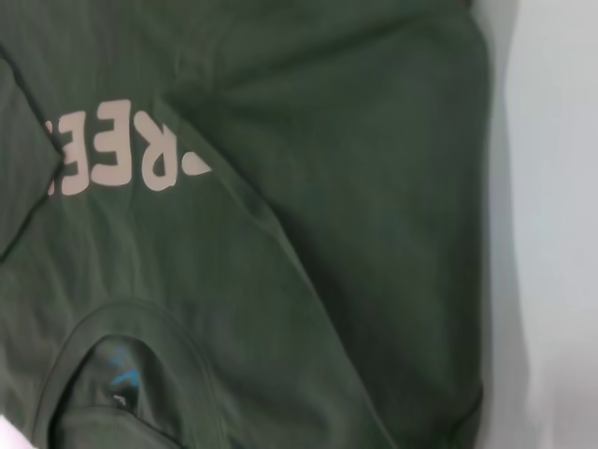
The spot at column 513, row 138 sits 0.222 m from the camera.
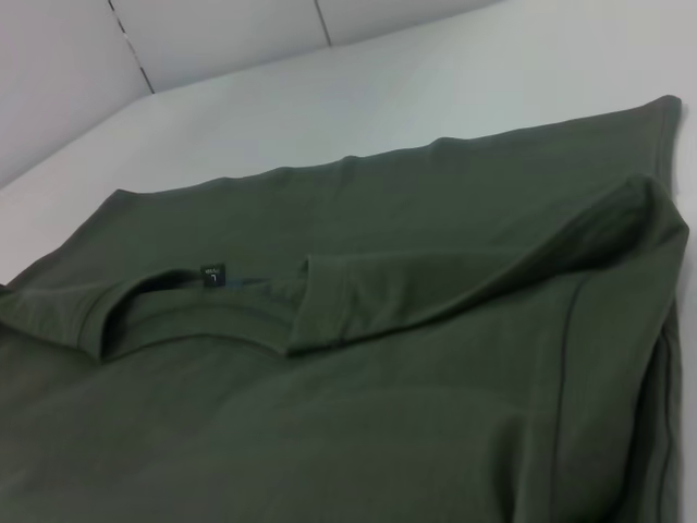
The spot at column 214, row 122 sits 0.868 m from the camera.
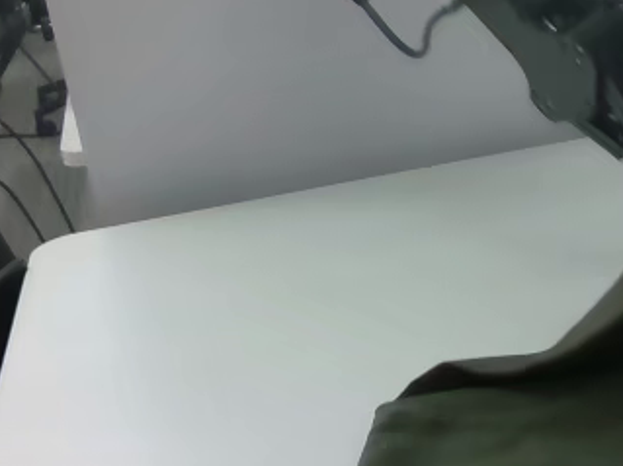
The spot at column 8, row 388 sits 0.610 m from the camera.
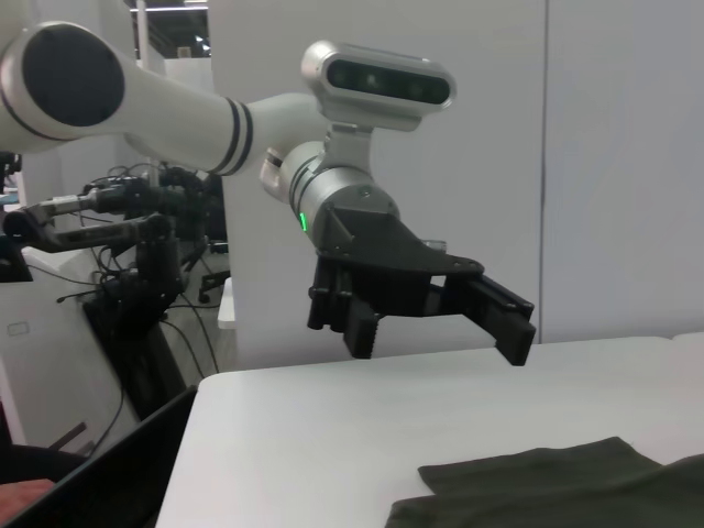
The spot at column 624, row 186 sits 0.854 m from the camera.
